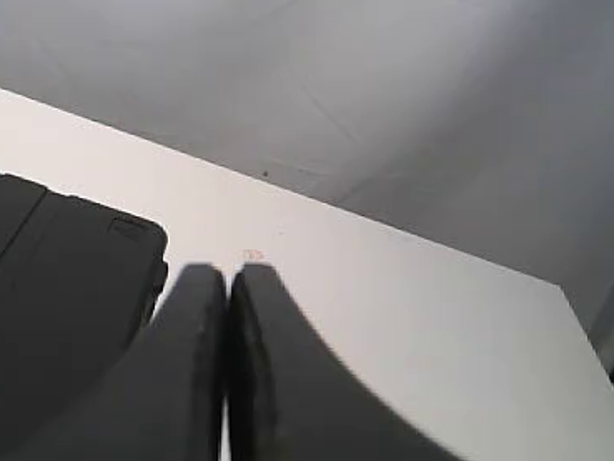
If you stretched a string from point x=305, y=120 straight to point x=115, y=35, how long would it be?
(A) 47 millimetres (B) 144 millimetres (C) 252 millimetres (D) 82 millimetres
(C) 252 millimetres
Q: distance between point x=455, y=85 and point x=293, y=19?
(A) 353 millimetres (B) 207 millimetres
(B) 207 millimetres
Can you tell how far point x=293, y=19 is from the camera?
(A) 1629 millimetres (B) 2816 millimetres (C) 942 millimetres (D) 4868 millimetres
(C) 942 millimetres
Range to point x=455, y=85?
(A) 612 millimetres (B) 984 millimetres
(B) 984 millimetres
Check whether the distance from the camera to point x=237, y=340 is below 240 millimetres.
(A) Yes (B) No
(A) Yes
What depth would a depth sensor at the camera report for point x=533, y=446?
(A) 1118 millimetres (B) 263 millimetres (C) 128 millimetres (D) 542 millimetres
(D) 542 millimetres
Say the depth of point x=260, y=140.
(A) 1008 millimetres (B) 600 millimetres
(A) 1008 millimetres
how far point x=237, y=340 from point x=260, y=140
(A) 919 millimetres (B) 3068 millimetres (C) 1679 millimetres
(A) 919 millimetres
